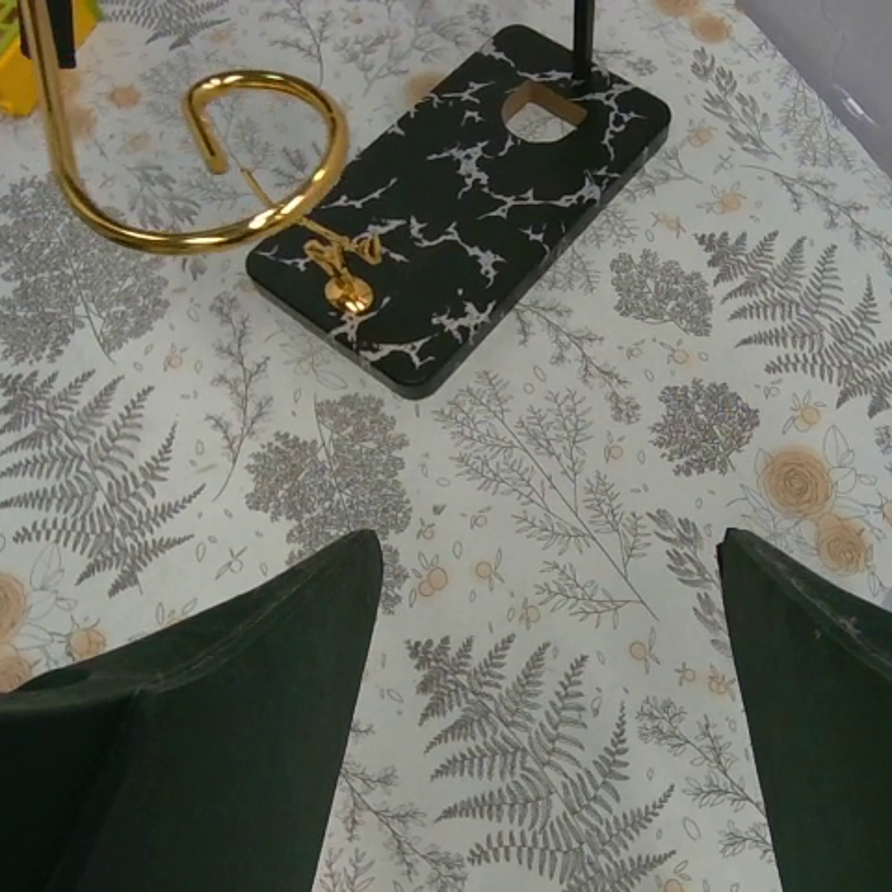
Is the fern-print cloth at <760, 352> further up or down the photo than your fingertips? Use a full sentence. In the photo, the fern-print cloth at <760, 352> appears further up.
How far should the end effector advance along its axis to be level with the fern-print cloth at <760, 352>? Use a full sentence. The gripper's remaining advance to be level with the fern-print cloth at <760, 352> is 0.242 m.
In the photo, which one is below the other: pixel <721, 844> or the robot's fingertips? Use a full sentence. Pixel <721, 844> appears below the robot's fingertips in the photo.
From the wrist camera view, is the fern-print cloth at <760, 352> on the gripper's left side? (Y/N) N
